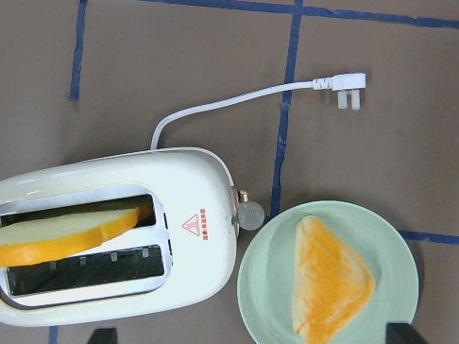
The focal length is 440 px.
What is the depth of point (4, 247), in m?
0.278
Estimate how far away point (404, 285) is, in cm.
48.3
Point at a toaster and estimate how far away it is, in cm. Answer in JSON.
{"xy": [173, 261], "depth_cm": 35.0}
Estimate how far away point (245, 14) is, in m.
0.488
